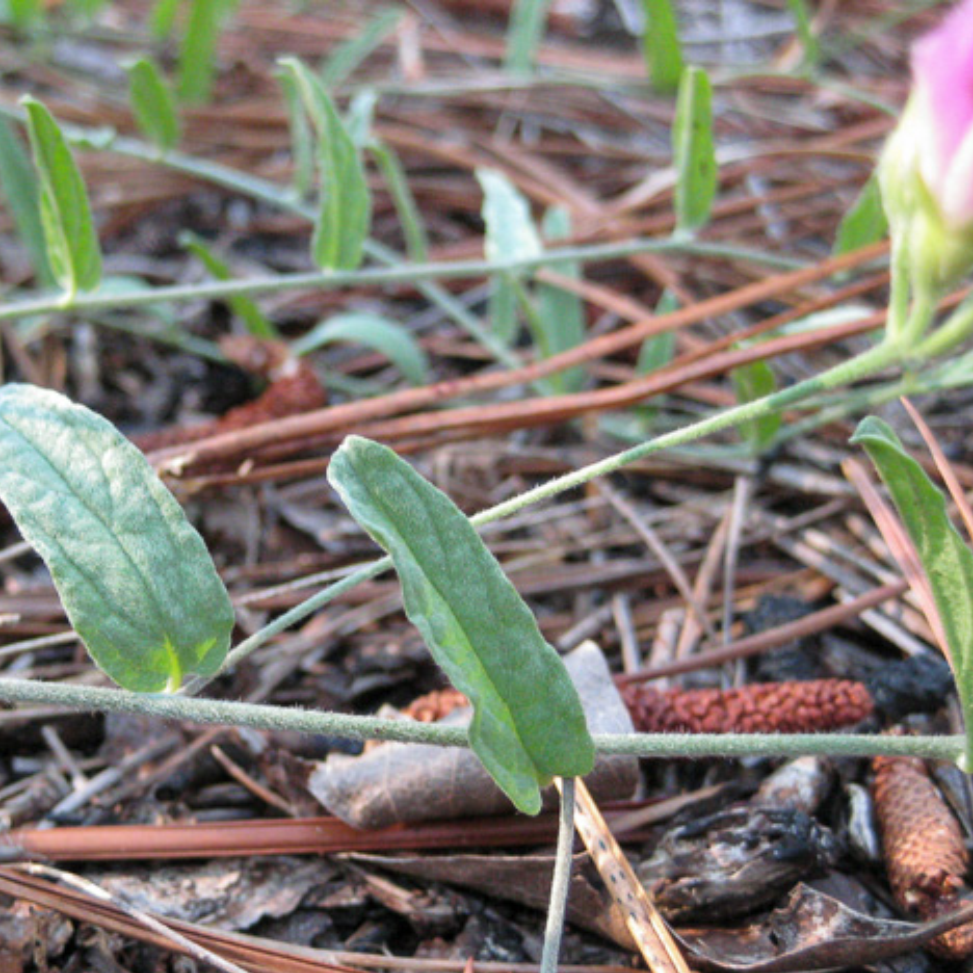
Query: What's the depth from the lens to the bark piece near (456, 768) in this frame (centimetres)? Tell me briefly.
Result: 15.7 centimeters from the camera.
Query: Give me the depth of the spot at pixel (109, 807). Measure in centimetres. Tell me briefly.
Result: The camera is 16.7 centimeters from the spot at pixel (109, 807).
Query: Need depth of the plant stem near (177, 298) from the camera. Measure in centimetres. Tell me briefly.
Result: 19.2 centimeters, roughly.
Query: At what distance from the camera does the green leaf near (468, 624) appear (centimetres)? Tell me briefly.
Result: Approximately 13.4 centimeters.
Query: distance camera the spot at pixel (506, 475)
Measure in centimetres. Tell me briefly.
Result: That's 21.0 centimeters.
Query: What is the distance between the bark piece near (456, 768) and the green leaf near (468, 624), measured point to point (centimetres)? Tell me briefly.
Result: My estimate is 2.9 centimeters.
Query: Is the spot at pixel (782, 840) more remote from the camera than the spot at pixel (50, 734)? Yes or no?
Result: No.
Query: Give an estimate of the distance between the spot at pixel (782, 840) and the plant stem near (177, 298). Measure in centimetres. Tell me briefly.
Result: Around 10.0 centimeters.
